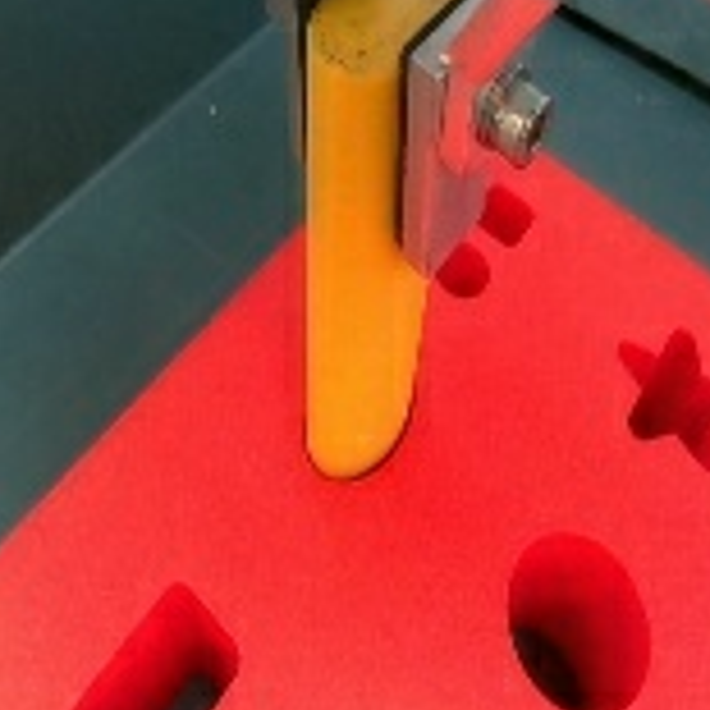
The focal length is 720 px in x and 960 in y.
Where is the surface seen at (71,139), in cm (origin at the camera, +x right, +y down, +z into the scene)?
(-11.7, -6.7, 29.1)

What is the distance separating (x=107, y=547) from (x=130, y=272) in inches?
4.86

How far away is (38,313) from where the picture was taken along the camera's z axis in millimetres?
269

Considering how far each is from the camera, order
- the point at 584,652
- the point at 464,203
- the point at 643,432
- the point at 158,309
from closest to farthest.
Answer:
the point at 464,203, the point at 584,652, the point at 643,432, the point at 158,309

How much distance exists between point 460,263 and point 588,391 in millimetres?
52

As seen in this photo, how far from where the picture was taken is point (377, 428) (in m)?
0.18

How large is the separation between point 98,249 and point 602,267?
0.19m

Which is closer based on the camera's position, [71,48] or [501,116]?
[501,116]

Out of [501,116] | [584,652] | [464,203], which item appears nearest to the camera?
[501,116]

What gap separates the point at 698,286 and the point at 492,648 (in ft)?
0.39

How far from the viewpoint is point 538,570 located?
7.64 inches

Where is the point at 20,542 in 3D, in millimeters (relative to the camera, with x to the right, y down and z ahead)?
(-83, 35, 176)

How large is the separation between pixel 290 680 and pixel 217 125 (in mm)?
213

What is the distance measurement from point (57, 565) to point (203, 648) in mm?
42

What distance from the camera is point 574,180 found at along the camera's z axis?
0.817ft

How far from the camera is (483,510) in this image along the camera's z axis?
18.9 cm

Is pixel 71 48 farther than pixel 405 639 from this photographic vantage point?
Yes

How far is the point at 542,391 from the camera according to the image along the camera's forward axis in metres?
0.21

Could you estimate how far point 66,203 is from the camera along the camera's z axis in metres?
0.30

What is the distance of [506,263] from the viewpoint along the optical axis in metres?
0.23

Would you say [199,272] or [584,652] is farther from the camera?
[199,272]

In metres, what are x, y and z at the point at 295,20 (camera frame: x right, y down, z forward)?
(-0.011, -0.044, 0.125)

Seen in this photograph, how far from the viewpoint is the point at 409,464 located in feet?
0.64
